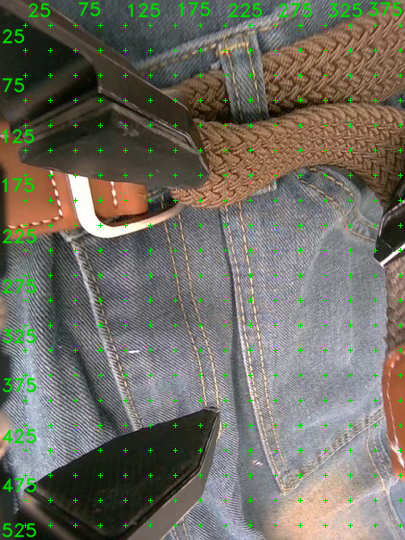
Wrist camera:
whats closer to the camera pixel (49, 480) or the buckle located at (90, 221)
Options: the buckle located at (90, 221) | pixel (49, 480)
pixel (49, 480)

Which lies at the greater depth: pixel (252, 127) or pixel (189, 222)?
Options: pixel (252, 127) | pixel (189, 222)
pixel (189, 222)

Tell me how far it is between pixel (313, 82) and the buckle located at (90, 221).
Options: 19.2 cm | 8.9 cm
8.9 cm

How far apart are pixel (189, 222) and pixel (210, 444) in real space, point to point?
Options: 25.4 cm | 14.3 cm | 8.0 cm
8.0 cm

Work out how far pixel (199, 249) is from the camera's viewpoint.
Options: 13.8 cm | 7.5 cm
13.8 cm

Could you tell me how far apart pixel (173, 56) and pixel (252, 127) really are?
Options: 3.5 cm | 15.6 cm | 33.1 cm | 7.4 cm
3.5 cm

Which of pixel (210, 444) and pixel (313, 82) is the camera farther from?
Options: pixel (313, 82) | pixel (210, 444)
pixel (313, 82)

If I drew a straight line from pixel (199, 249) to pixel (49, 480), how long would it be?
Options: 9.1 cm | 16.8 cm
9.1 cm

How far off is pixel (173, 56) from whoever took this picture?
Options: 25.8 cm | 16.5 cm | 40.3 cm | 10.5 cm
10.5 cm

